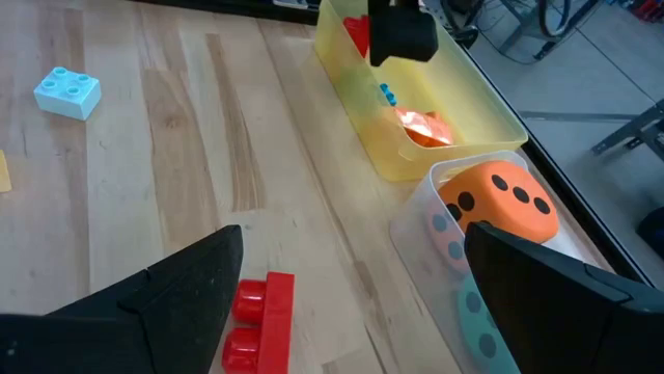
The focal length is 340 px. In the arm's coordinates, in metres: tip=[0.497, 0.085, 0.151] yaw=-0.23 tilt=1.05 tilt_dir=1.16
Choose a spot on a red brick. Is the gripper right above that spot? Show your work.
Red brick: at (259, 322)
Where the gripper would land: (287, 338)
Gap right in the picture ≈ -0.017 m
Gap up in the picture ≈ 0.010 m
Picture right, in the arm's axes = (cos(yaw), sin(yaw)) = (cos(-0.23), sin(-0.23)) = (0.974, -0.228)
Picture up, in the arm's axes = (-sin(yaw), cos(yaw)) = (0.228, 0.974)
Move = gap right · picture right + gap up · picture up = -0.017 · (0.974, -0.228) + 0.010 · (0.228, 0.974) = (-0.014, 0.014) m
Goal = tip + move = (0.497, 0.085) + (-0.014, 0.014) = (0.483, 0.099) m
Distance to move = √((-0.014)² + 0.014²) = 0.01980 m
Lined up (within 0.02 m)? 0.01980 < 0.02, so yes
